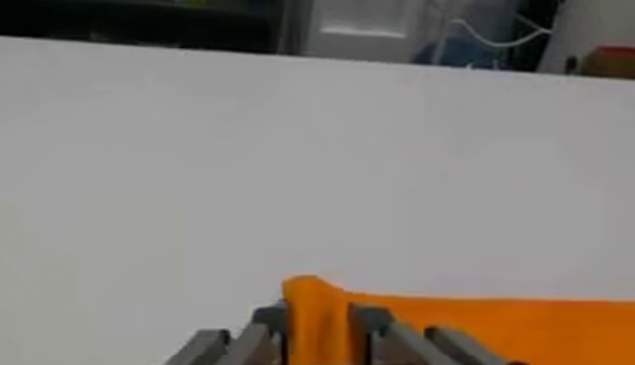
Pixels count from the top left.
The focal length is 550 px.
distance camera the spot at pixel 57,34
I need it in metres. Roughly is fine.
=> around 1.62 m
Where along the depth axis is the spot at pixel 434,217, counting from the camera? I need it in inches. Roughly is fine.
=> around 12 in
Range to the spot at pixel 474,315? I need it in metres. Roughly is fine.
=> around 0.25 m
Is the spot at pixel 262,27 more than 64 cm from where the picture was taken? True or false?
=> true
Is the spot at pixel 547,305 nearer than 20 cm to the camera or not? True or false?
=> false
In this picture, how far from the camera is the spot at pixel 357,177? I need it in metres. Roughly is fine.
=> around 0.32 m
